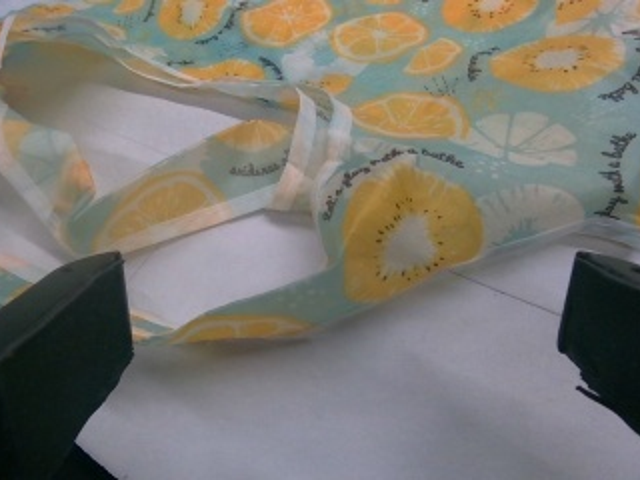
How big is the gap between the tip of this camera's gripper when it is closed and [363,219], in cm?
1.9

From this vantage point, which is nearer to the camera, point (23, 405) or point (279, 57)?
point (23, 405)

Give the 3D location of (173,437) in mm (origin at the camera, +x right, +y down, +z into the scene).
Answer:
(-47, 62, 135)

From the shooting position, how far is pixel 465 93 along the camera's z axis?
0.604 feet

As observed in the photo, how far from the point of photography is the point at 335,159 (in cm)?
15.1

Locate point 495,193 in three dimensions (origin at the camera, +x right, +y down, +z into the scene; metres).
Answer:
(0.053, -0.014, 0.133)

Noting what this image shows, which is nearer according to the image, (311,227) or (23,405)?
(23,405)

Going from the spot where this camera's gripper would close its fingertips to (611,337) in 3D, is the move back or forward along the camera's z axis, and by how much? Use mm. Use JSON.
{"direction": "back", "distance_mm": 33}

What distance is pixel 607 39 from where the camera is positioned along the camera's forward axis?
0.586 ft

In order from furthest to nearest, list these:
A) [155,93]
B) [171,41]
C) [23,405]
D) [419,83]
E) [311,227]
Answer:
[171,41] → [155,93] → [419,83] → [311,227] → [23,405]

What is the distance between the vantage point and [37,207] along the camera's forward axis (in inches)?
6.33

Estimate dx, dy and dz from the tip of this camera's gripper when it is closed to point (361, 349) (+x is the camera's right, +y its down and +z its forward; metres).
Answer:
(0.009, 0.029, 0.031)

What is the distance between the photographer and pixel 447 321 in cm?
14.5

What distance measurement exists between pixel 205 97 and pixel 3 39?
0.091 m

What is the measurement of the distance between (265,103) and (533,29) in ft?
0.418

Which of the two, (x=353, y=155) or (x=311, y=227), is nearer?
(x=353, y=155)

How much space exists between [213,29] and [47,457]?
0.247 meters

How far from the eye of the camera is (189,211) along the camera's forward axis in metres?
0.171

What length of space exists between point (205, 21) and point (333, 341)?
0.213 meters

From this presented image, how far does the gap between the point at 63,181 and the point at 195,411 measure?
96mm

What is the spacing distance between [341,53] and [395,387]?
16.5 centimetres

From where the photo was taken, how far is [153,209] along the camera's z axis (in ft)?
0.535

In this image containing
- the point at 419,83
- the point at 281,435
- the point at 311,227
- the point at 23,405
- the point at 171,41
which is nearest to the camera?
the point at 23,405

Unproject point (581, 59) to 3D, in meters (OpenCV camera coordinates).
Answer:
(0.104, -0.072, 0.175)

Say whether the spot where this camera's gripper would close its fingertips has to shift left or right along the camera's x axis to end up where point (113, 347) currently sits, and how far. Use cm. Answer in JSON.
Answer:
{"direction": "left", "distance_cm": 4.3}

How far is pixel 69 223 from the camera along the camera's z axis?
0.503 feet

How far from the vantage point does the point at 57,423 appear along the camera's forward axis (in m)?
0.064
